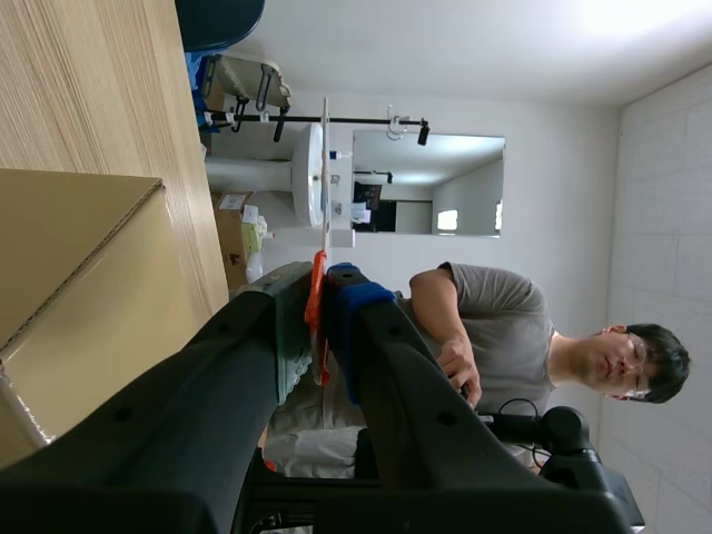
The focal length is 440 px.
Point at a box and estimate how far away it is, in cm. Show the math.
Location: (228, 205)
Opposite edges: (230, 193), (230, 289)
Size in pixels = 289 - 193 = 96 px
Physical size ~ 49.8 cm
Depth = focal length * physical size / size in pixels = 440 * 49.8 / 96 = 228.2 cm
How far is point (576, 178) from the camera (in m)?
2.418
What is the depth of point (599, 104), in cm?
235.1
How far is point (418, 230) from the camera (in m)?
2.671
